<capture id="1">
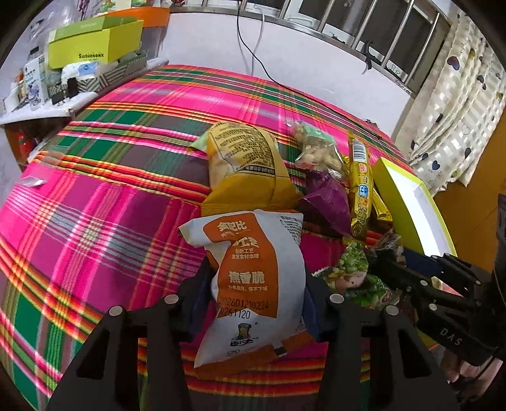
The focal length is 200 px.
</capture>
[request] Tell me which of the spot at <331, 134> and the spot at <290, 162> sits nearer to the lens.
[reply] the spot at <290, 162>
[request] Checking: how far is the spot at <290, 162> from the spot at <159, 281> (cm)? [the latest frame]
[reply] about 18.9 centimeters
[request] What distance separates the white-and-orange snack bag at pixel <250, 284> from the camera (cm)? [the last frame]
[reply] about 8.1 centimeters
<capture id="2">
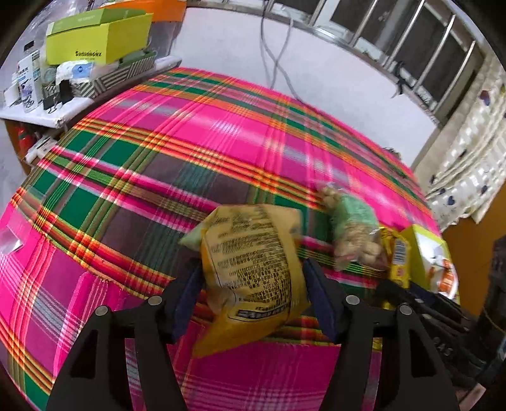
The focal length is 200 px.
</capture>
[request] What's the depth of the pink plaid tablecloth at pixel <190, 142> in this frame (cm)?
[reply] about 20.7 centimeters
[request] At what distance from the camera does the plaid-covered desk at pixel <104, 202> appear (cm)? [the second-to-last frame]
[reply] about 13.3 centimeters
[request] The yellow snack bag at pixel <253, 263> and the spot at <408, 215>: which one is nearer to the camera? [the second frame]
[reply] the yellow snack bag at pixel <253, 263>
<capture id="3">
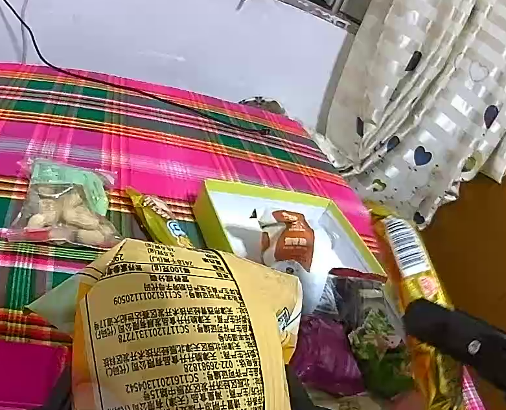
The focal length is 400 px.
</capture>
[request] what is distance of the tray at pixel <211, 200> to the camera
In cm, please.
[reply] about 32.7 centimeters
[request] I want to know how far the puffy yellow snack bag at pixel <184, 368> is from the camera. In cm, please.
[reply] about 8.0 centimeters
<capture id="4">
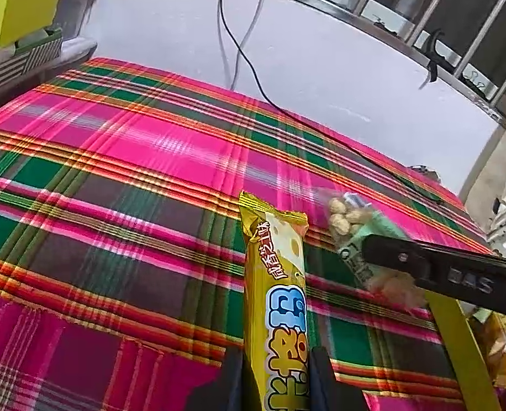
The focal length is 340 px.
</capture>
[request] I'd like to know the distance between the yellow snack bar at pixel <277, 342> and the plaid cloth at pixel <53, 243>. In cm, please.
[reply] about 17.0 centimeters
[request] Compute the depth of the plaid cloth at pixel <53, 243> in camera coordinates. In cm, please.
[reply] about 19.8 centimeters
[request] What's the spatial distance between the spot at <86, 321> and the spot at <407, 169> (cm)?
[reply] about 62.1 centimeters
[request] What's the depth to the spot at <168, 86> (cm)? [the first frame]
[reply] about 29.7 centimeters
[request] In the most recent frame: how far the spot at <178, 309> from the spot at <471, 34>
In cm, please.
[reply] about 90.7 centimeters
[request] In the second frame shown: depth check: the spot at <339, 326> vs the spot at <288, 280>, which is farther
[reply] the spot at <288, 280>
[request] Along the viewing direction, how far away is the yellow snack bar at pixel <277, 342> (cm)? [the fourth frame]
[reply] about 10.7 centimeters
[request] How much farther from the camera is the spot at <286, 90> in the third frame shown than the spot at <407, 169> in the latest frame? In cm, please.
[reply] 25.6 centimeters
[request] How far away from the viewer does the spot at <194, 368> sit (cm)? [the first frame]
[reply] about 7.9 centimeters
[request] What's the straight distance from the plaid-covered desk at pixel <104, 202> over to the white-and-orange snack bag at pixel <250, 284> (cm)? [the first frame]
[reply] about 14.2 centimeters
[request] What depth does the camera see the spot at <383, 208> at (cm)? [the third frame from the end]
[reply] about 26.0 centimeters
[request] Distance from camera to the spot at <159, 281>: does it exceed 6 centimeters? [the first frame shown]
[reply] yep
